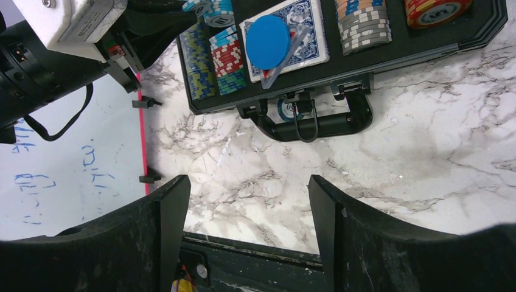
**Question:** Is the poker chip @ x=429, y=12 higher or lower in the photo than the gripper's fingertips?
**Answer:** higher

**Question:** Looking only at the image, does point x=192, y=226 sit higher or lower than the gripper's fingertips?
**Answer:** lower

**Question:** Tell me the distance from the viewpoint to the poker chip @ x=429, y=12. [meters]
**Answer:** 0.189 metres

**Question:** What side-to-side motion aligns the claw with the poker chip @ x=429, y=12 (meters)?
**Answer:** right by 0.129 metres

